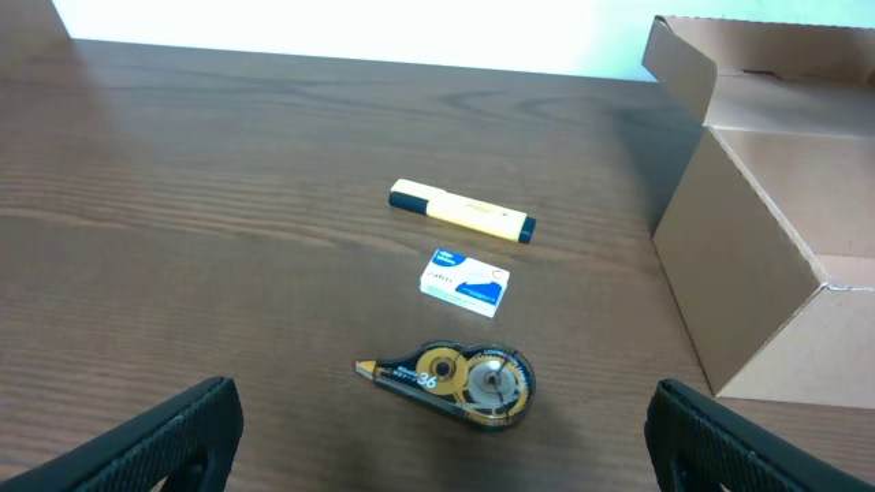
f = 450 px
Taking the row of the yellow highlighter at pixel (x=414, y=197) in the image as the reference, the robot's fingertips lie below it.
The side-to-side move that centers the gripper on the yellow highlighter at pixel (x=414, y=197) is 20 millimetres to the left.
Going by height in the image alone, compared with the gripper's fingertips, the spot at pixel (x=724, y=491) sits lower.
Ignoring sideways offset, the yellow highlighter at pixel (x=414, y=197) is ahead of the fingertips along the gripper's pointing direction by 261 millimetres.
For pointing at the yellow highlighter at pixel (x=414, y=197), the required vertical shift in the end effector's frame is down.
